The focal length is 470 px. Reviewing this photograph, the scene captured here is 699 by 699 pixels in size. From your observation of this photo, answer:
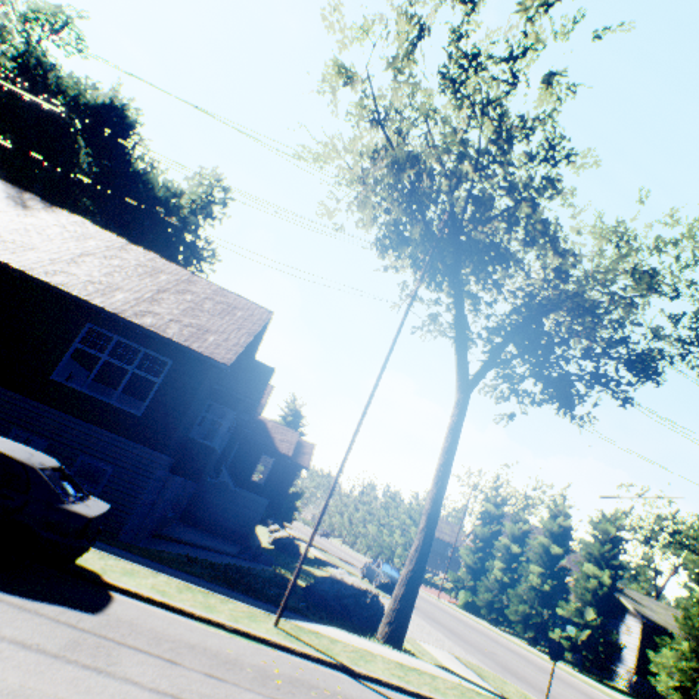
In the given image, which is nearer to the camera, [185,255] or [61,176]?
[61,176]

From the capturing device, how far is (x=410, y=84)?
1783cm

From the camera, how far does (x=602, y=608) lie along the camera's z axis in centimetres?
2899

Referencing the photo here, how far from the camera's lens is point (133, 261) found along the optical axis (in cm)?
2080

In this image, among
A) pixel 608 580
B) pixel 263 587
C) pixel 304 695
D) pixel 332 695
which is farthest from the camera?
pixel 608 580

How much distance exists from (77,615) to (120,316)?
1115 cm

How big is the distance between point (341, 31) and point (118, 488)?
17.8m

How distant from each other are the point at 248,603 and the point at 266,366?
12.2m

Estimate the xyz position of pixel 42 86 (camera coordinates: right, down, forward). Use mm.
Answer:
(-21470, -18444, 36349)

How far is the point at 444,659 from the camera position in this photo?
45.6 feet

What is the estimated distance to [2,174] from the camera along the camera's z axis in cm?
3638

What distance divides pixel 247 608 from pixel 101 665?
18.2ft

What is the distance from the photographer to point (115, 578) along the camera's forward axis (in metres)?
9.15

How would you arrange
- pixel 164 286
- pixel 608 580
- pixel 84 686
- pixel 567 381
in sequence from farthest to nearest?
pixel 608 580 → pixel 164 286 → pixel 567 381 → pixel 84 686

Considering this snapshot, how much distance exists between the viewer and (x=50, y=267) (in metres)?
17.1

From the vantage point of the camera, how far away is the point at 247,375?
20.7 m

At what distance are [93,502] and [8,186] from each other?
1866 cm

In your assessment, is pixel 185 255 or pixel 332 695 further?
pixel 185 255

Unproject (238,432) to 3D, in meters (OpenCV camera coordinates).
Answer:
(-7.01, 5.44, 30.84)

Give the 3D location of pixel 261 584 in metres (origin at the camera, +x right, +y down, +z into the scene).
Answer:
(-2.76, 7.58, 15.15)

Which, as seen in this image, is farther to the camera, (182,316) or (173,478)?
(173,478)

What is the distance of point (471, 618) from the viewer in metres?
35.3

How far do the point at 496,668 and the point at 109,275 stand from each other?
20547mm
